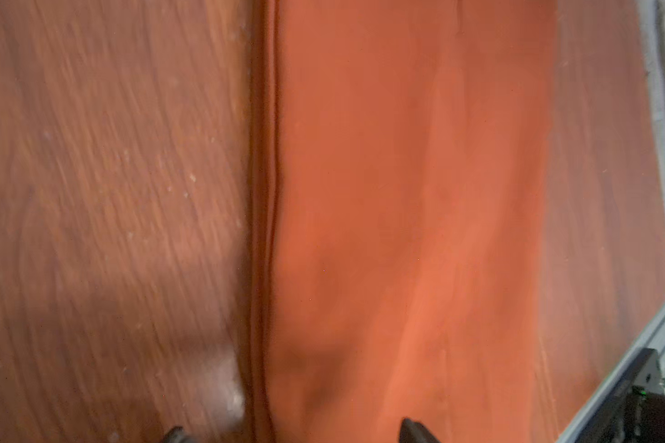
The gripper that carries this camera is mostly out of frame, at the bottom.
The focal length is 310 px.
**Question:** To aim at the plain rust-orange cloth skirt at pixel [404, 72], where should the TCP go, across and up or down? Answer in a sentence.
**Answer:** Move 5.2 cm to the right and 9.8 cm up to align with the plain rust-orange cloth skirt at pixel [404, 72].

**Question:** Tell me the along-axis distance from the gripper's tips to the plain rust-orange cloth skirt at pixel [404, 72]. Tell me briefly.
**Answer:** The plain rust-orange cloth skirt at pixel [404, 72]: 11.4 cm.

